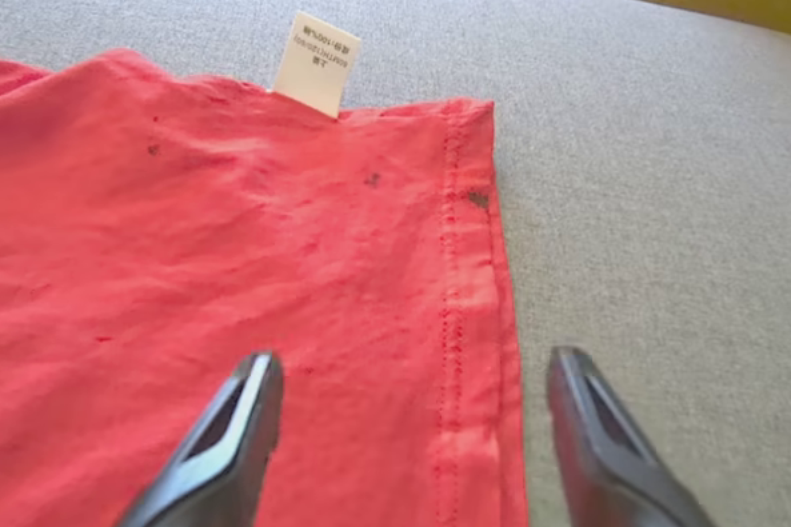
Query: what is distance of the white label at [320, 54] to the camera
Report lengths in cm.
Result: Approximately 24.1 centimetres.
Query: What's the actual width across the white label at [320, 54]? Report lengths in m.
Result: I'd put it at 0.024 metres.
